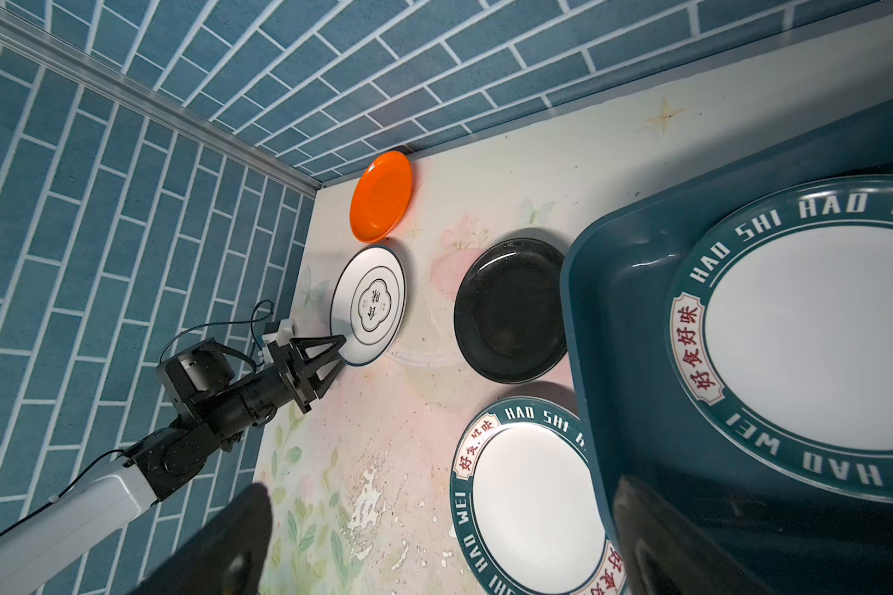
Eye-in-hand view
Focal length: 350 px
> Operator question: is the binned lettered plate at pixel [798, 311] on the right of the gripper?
Yes.
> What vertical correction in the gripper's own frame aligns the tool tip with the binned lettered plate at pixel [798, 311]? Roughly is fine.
Down by 29 millimetres.
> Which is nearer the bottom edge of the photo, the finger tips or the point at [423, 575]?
The point at [423, 575].
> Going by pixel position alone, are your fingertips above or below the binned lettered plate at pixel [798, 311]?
Below.
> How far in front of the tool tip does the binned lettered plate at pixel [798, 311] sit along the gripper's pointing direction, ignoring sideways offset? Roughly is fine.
147 millimetres.
